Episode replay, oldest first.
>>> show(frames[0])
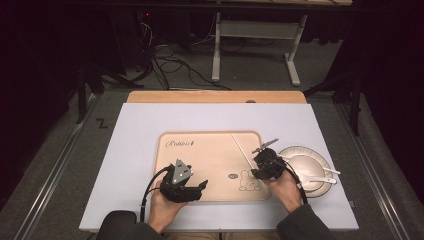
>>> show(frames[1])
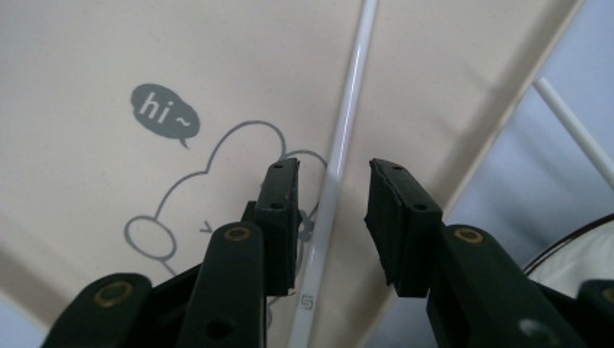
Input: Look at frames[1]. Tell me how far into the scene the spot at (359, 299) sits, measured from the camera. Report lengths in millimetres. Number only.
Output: 122
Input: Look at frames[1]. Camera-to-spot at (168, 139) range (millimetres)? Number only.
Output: 128
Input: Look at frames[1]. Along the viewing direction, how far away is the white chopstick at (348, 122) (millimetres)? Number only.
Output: 130
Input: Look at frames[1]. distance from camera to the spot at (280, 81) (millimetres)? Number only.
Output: 132
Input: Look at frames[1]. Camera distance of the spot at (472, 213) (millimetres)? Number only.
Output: 129
